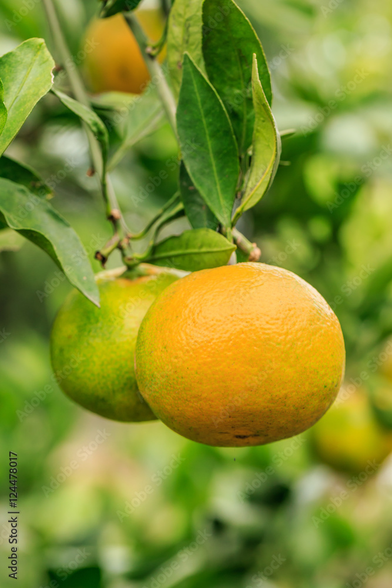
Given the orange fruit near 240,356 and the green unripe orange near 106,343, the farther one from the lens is the green unripe orange.
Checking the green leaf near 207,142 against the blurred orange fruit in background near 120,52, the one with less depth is the green leaf.
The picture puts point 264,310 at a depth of 26.5 cm.
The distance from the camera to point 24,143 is 54.9 cm.
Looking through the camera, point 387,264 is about 50.6 cm away.
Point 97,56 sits 51.7 cm from the camera.
